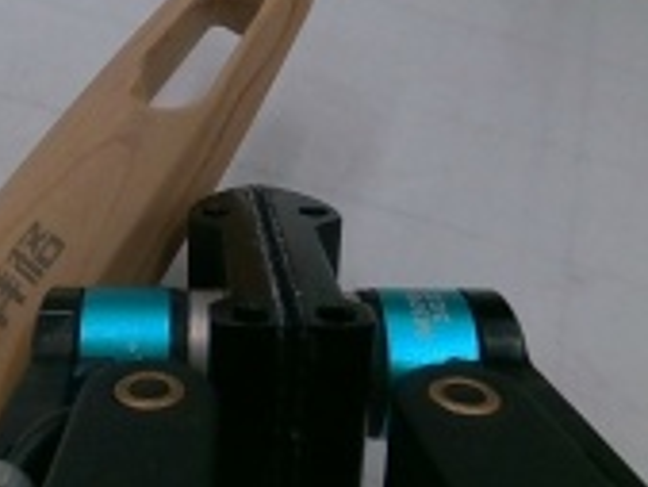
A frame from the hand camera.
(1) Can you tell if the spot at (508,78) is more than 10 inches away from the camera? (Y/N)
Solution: N
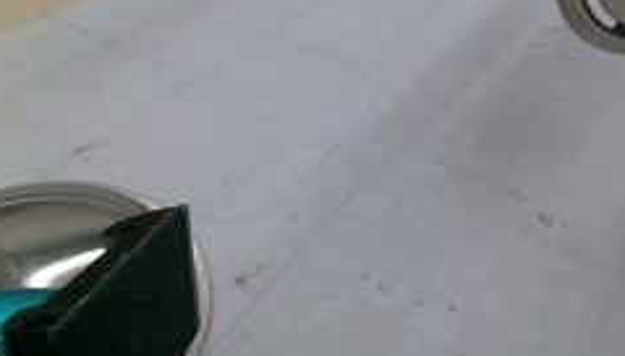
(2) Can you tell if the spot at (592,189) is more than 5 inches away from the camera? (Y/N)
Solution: Y
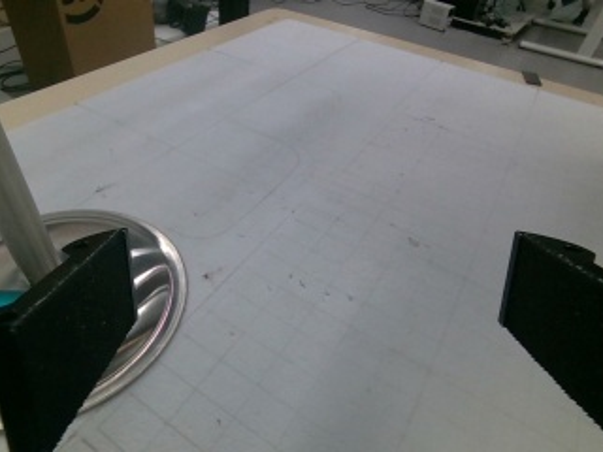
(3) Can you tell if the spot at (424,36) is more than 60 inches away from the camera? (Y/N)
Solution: Y
